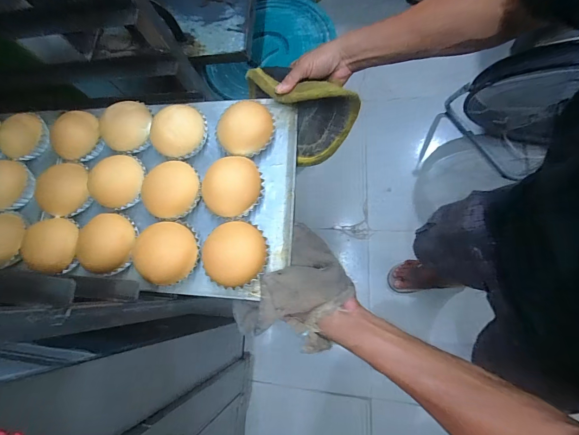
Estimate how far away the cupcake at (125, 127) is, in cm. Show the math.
Edges: (99, 124), (151, 124)
Real size ≈ 9.2 cm
Size in the image = 151 − 99 = 52 px
Focal length ≈ 320 px
Distance = focal length × real size / size in the image = 320 × 9.2 / 52 = 56.6 cm
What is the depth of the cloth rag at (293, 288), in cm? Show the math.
Edges: (320, 237), (243, 334)
Real size ≈ 17.1 cm
Size in the image = √((320 − 243)² + (334 − 237)²) = 124 px
Distance = focal length × real size / size in the image = 320 × 17.1 / 124 = 44.1 cm
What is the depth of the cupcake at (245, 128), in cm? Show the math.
Edges: (216, 128), (274, 128)
Real size ≈ 9.5 cm
Size in the image = 274 − 216 = 58 px
Distance = focal length × real size / size in the image = 320 × 9.5 / 58 = 52.4 cm
